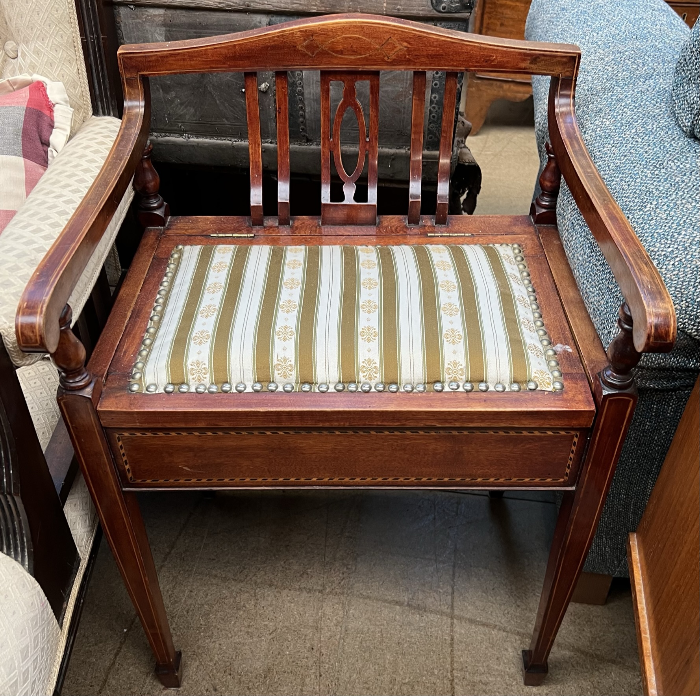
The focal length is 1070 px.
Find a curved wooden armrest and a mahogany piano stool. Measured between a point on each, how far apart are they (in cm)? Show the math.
Curved wooden armrest: pixel (82, 229), depth ≈ 97.4 cm
Mahogany piano stool: pixel (349, 314), depth ≈ 104.5 cm
Difference across the image ≈ 25.4 cm
Depth difference = 104.5 - 97.4 = 7.1 cm
Straight-line distance = sqrt(difference across the image^2 + depth difference^2) = sqrt(25.4^2 + 7.1^2) = 26.4 cm
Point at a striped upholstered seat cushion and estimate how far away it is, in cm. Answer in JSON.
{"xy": [346, 321], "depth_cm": 103.6}
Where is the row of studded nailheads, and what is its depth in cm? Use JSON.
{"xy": [343, 388], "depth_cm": 99.7}
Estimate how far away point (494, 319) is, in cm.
104.0
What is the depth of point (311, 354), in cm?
100.4
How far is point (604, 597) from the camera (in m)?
1.296
